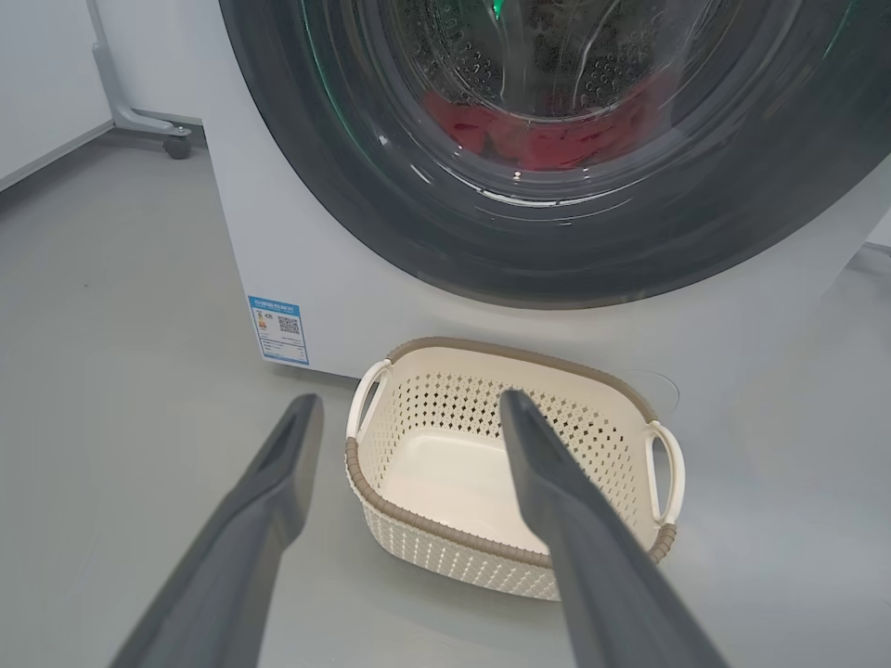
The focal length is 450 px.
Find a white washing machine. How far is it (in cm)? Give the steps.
Pixel: (574, 179)
Edges: (226, 218), (881, 218)
Span in pixels = 881 - 226 = 655 px
Real span ≈ 58.7 cm
Depth = focal length * real span / span in pixels = 450 * 58.7 / 655 = 40.3 cm
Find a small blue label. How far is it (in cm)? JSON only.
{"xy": [274, 314], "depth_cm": 57.1}
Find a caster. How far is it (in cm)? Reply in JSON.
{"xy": [178, 142], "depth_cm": 100.3}
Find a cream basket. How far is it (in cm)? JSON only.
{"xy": [426, 456], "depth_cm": 54.1}
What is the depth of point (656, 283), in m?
0.378
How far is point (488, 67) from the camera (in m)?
0.384
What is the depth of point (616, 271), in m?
0.382
